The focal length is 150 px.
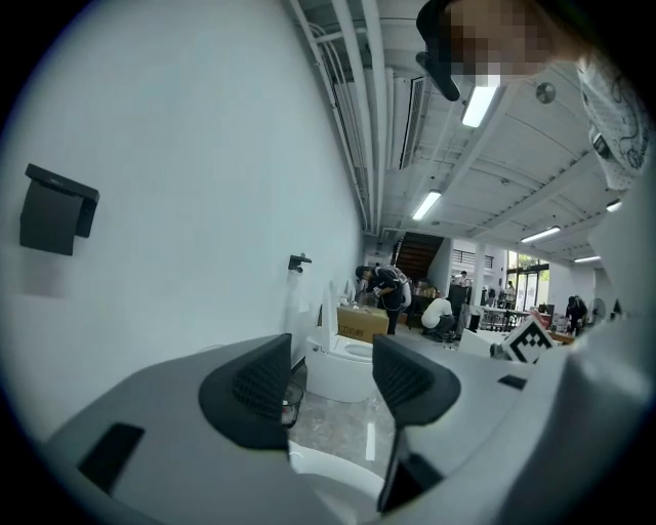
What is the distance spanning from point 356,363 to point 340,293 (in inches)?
72.51

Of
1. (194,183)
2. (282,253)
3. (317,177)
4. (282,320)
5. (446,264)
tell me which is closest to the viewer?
(194,183)

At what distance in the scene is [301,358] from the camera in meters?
1.457

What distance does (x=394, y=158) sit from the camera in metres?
1.686

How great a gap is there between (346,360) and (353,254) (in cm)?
263.4

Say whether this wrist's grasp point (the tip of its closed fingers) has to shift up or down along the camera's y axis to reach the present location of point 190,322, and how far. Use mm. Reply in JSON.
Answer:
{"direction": "down", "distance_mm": 159}

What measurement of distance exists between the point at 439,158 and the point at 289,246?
7.710 feet

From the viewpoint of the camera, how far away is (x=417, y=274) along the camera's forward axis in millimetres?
4769

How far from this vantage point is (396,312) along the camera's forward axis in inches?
84.54

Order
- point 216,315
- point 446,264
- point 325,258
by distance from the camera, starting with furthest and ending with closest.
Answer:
point 446,264, point 325,258, point 216,315

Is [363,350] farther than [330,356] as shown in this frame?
Yes

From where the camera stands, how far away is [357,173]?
2129mm

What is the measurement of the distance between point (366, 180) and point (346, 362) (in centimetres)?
240.0

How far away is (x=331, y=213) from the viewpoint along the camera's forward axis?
5.533 ft

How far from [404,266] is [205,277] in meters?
5.347

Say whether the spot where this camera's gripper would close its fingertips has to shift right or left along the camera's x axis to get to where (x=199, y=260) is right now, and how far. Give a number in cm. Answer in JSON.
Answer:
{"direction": "left", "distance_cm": 45.4}

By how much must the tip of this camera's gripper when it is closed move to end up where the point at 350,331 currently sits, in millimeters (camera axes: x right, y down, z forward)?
(235, 745, 1562)

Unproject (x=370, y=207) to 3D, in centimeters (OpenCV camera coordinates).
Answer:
(83.8, -109.5, 295.3)

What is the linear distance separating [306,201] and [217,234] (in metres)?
0.750

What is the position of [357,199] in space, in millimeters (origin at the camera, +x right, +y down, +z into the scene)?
(566, -1249, 2927)

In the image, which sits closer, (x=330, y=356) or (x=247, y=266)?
(x=247, y=266)

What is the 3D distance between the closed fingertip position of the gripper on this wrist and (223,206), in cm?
62.1

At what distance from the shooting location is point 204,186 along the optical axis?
1.338ft

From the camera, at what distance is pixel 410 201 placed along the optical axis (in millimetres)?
2917

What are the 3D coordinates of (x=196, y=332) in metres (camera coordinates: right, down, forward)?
(-0.487, 0.261, 0.437)

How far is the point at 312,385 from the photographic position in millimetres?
1064
